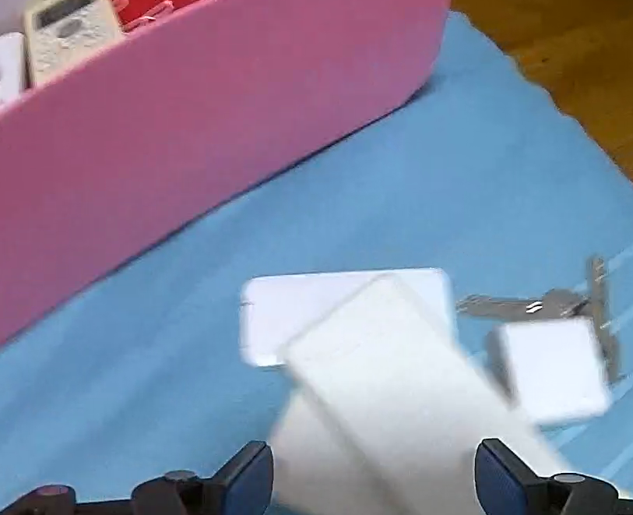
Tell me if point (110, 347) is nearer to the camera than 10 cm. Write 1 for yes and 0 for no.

0

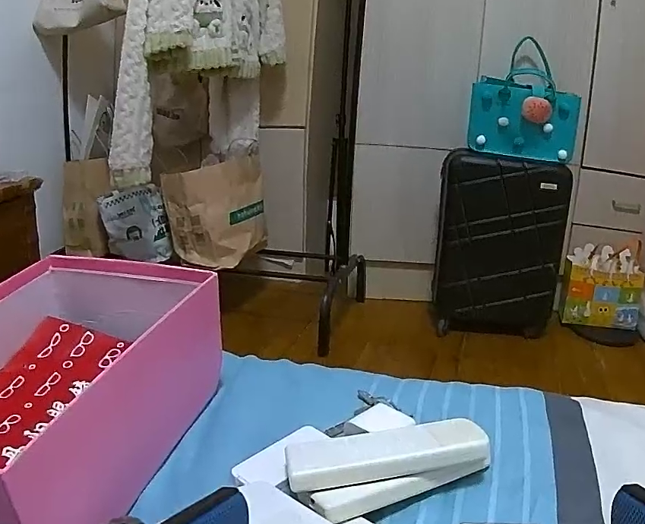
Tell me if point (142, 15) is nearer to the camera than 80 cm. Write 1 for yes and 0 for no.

0

